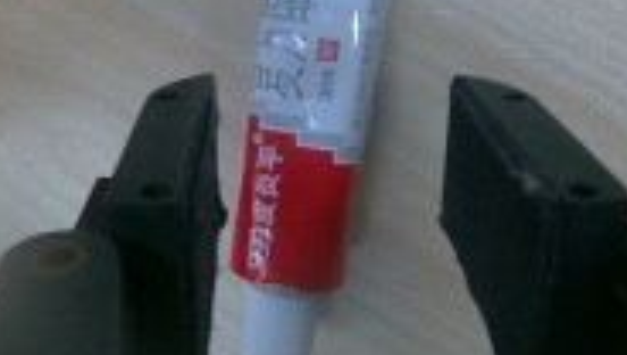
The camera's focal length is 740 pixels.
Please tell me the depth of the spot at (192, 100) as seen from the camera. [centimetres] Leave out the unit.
9
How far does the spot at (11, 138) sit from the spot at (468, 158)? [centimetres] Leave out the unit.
11
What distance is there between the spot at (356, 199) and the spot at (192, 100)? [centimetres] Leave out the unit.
5
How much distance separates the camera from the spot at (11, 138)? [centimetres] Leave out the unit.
16
